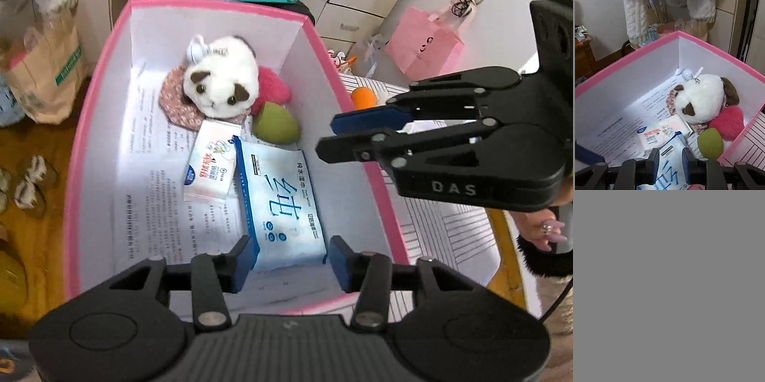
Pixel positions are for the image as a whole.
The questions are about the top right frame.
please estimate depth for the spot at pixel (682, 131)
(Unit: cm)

Depth: 26.9 cm.

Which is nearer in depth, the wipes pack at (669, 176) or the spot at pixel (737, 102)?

The closer one is the wipes pack at (669, 176).

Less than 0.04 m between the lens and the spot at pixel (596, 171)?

no

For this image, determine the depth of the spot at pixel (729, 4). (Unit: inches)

That's 36.4 in.

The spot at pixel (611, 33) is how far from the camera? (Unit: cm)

Close to 135.5 cm.

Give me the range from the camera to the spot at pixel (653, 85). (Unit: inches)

It's about 14.0 in away.

